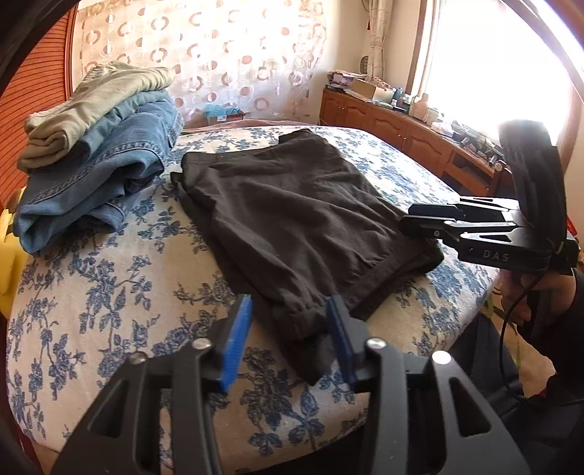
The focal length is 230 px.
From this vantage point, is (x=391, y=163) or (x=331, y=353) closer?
(x=331, y=353)

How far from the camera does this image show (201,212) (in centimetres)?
20.2

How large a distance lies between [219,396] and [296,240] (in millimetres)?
124

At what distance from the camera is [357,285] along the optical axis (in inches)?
5.74

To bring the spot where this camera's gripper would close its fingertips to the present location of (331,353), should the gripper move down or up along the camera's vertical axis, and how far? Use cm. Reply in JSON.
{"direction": "down", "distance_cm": 2.8}

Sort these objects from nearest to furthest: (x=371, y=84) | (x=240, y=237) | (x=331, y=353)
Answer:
(x=331, y=353)
(x=240, y=237)
(x=371, y=84)

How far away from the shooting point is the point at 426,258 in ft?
0.560

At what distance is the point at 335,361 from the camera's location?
0.123 m

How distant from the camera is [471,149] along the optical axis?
992 mm

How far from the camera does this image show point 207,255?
173 mm

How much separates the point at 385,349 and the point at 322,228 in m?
0.122

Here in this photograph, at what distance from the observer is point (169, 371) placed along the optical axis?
0.205 feet

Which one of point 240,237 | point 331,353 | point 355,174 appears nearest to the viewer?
point 331,353

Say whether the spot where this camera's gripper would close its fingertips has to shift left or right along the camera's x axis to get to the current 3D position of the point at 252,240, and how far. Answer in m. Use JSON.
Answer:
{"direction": "left", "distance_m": 0.028}

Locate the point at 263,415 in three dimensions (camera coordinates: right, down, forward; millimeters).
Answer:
(-15, 94, 95)

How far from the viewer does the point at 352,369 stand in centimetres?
6.6

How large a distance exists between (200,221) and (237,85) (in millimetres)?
2032

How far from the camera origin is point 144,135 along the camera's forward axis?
0.486ft

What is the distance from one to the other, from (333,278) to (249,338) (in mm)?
69

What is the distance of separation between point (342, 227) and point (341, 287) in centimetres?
5.9

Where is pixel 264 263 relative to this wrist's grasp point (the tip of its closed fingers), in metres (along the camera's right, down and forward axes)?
(-0.017, -0.021, 0.020)

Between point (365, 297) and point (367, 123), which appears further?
point (367, 123)

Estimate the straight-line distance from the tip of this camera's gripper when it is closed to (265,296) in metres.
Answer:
0.019

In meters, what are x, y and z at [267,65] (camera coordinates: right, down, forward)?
(-0.207, -1.602, 1.558)

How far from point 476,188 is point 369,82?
1347 millimetres

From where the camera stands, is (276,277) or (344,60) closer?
(276,277)

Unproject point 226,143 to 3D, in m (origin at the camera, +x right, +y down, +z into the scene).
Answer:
(-0.109, -0.171, 0.349)
